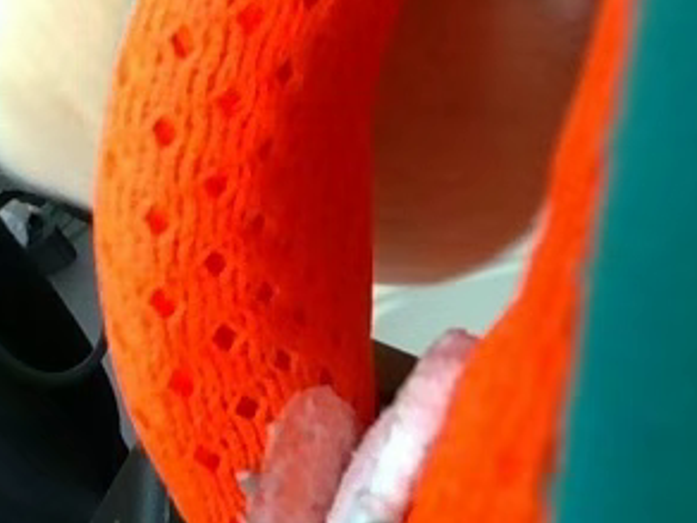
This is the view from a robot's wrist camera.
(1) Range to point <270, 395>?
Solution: 6.1 centimetres.
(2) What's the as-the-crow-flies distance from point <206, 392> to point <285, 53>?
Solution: 2.2 centimetres.
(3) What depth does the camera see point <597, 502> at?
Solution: 4.7 centimetres.
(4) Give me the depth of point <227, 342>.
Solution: 6.0 centimetres.
